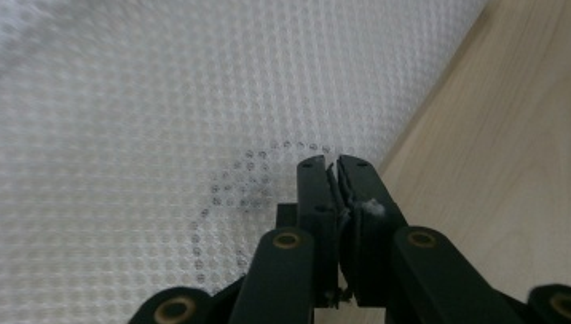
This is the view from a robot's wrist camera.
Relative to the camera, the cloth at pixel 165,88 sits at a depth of 5.3 in.
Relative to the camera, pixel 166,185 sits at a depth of 4.4 in.
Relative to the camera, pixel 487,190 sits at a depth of 5.0 in.
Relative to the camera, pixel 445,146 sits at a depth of 5.3 in.
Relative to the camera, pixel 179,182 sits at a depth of 4.4 in.
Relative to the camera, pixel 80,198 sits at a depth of 5.0 in.
